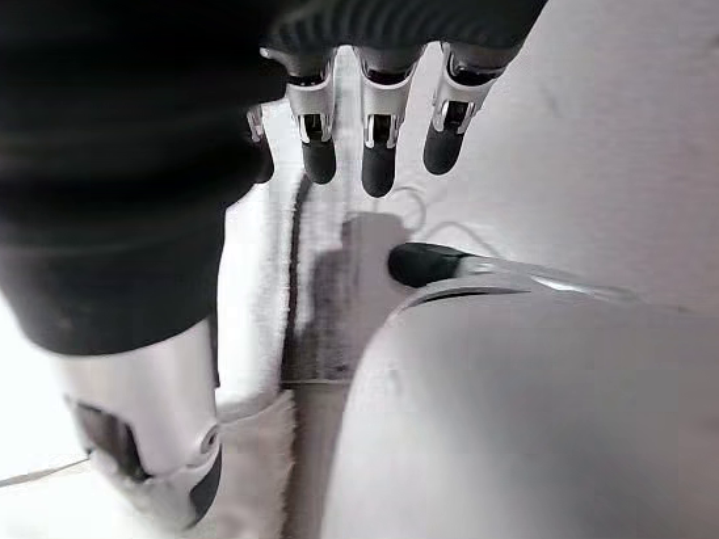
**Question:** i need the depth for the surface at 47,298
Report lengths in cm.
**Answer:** About 5.2 centimeters.

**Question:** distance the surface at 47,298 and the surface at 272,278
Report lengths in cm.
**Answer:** The distance is about 37.7 centimeters.

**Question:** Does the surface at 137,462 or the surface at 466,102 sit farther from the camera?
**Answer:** The surface at 466,102 is the farther one.

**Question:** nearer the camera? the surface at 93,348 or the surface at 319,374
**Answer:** The surface at 93,348 is closer.

